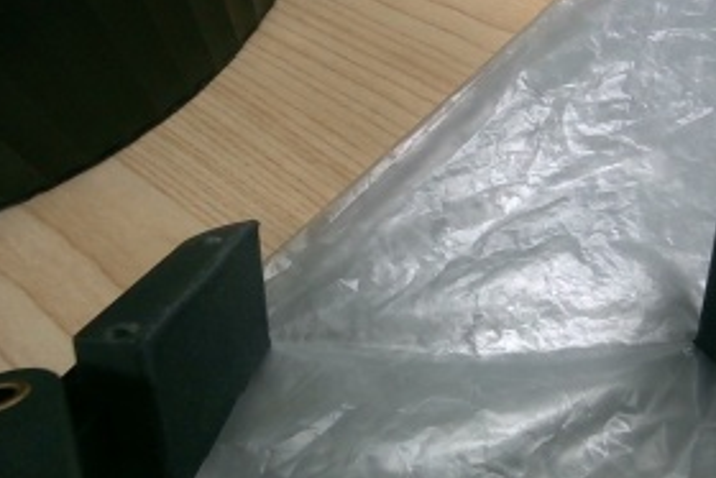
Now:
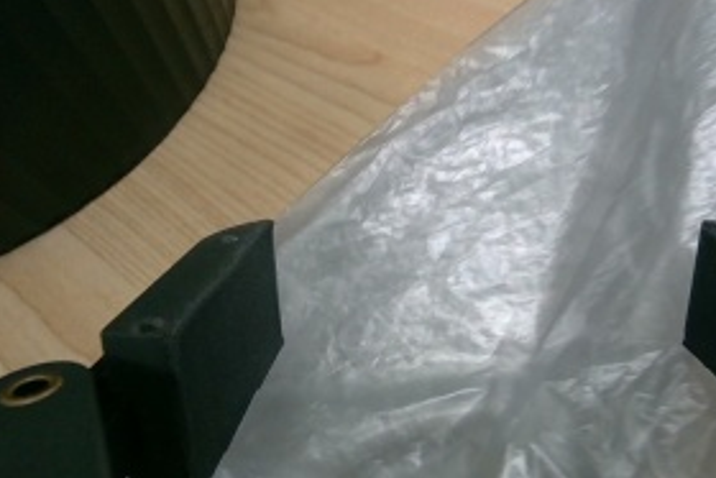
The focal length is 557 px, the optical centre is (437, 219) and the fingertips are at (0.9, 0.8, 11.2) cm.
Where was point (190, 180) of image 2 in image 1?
[268, 107]
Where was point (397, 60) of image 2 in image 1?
out of view
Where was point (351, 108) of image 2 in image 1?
[452, 31]
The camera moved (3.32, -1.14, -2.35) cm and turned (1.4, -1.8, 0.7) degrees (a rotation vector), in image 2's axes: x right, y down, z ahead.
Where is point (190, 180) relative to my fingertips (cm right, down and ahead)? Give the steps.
In image 1: (268, 107)
Lens distortion: small
With the camera's turn undone = (268, 107) rotated by (-1.4, 1.8, -0.7) degrees = (286, 124)
Disparity in x = 286 - 190 = 96 px
Pixels from centre = 286 - 437 = -151 px
Depth = (focal length * move right - pixels from centre * move ahead) / disparity = (557 * 3.32 - (-151) * (-2.35)) / 96 = (1849.24 - 354.85) / 96 = 1494.39 / 96 = 15.6 cm
Right of the camera = (x - centre x) * depth / focal length = (190 - 437) * 15.6 / 557 = -6.9 cm
Down from the camera = (y - centre y) * depth / focal length = (180 - 219) * 15.6 / 557 = -1.1 cm
Offset = (right, down, depth) - fingertips = (-6.9, -1.1, 15.6) - (0.9, 0.8, 11.2) = (-7.8, -1.9, 4.4) cm
If I closed now, would that point be between the fingertips? no
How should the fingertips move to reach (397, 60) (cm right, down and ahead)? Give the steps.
In image 1: out of view, so can't triangulate
Estimated depth: about 17.4 cm
Right of the camera = (x - centre x) * depth / focal length = (397 - 437) * 17.4 / 557 = -1.2 cm
Down from the camera = (y - centre y) * depth / focal length = (60 - 219) * 17.4 / 557 = -5.0 cm
Offset = (right, down, depth) - fingertips = (-1.2, -5.0, 17.4) - (0.9, 0.8, 11.2) = (-2.1, -5.8, 6.2) cm
If I closed now, would that point be between the fingertips? no
